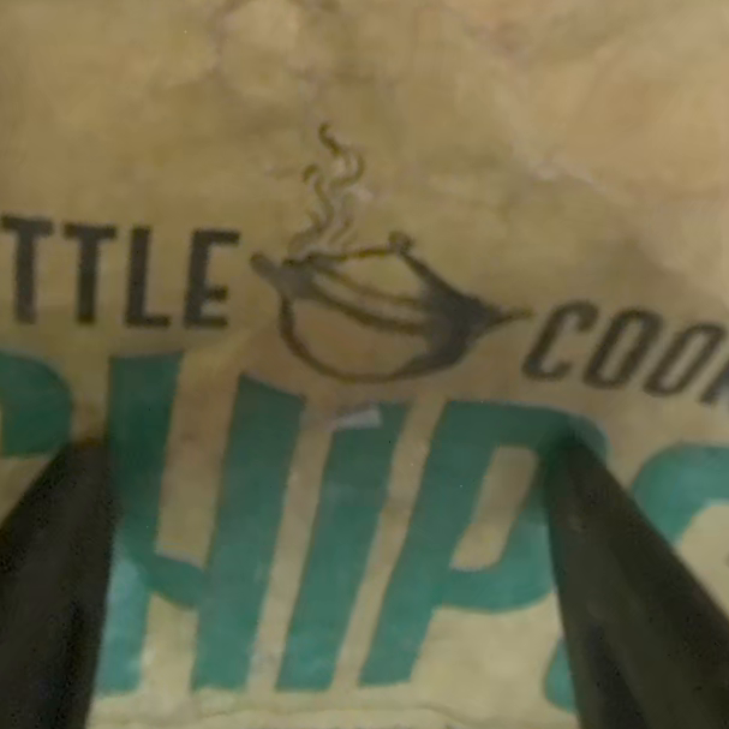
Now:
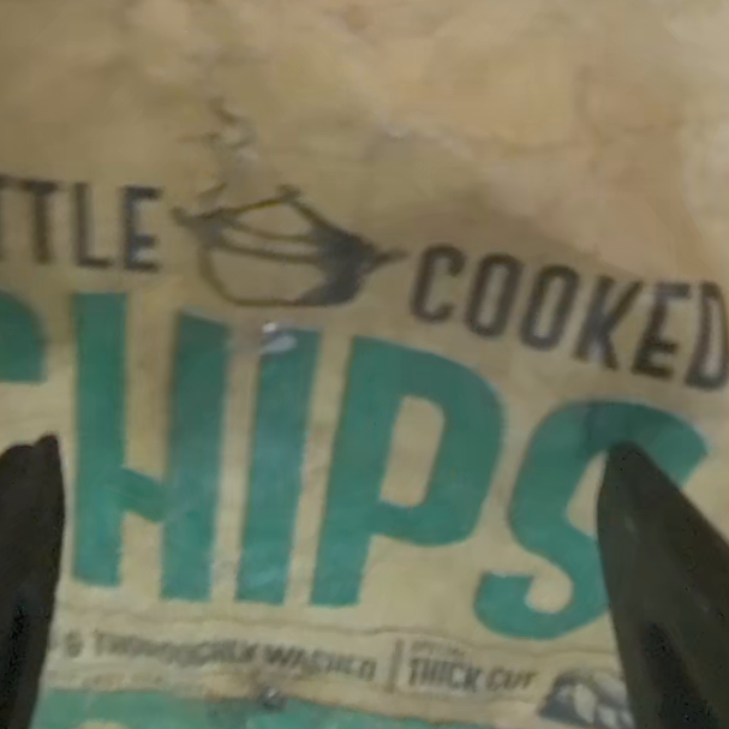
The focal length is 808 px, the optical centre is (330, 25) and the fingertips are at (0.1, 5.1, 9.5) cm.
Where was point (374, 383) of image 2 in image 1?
[464, 445]
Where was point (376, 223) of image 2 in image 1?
[502, 282]
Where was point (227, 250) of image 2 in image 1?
[315, 303]
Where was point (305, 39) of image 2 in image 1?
[444, 59]
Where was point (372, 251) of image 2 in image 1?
[492, 312]
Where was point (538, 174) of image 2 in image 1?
[696, 223]
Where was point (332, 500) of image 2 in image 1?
[397, 578]
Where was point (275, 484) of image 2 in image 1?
[336, 570]
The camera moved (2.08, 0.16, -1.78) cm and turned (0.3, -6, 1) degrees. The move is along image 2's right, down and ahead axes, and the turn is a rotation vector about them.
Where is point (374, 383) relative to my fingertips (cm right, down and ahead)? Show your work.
Same point in image 1: (464, 445)
Lens distortion: small
Without the rotation = (464, 445) rotated by (-0.3, 6, -1) degrees = (561, 457)
Disparity in x = 561 - 374 = 187 px
Pixels from centre = 561 - 330 = 231 px
Depth = (focal length * move right - pixels from centre * move ahead) / disparity = (808 * 2.08 - 231 * (-1.78)) / 187 = (1680.64 - (-411.18)) / 187 = 2091.82 / 187 = 11.2 cm
Right of the camera ≈ 0.6 cm
Down from the camera ≈ 4.6 cm
Offset = (right, down, depth) - fingertips = (0.6, 4.6, 11.2) - (0.1, 5.1, 9.5) = (0.5, -0.5, 1.7) cm
If I closed now, would that point be between the fingertips? no
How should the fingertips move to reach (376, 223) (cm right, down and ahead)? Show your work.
Same point in image 1: (502, 282)
Lens distortion: small
Without the rotation = (502, 282) rotated by (-0.3, 6, -1) degrees = (598, 290)
Disparity in x = 598 - 376 = 222 px
Pixels from centre = 598 - 330 = 268 px
Depth = (focal length * move right - pixels from centre * move ahead) / disparity = (808 * 2.08 - 268 * (-1.78)) / 222 = (1680.64 - (-477.04)) / 222 = 2157.68 / 222 = 9.7 cm
Right of the camera ≈ 0.6 cm
Down from the camera ≈ 2.2 cm
Offset = (right, down, depth) - fingertips = (0.6, 2.2, 9.7) - (0.1, 5.1, 9.5) = (0.5, -2.9, 0.2) cm
If I closed now, would that point be between the fingertips? no
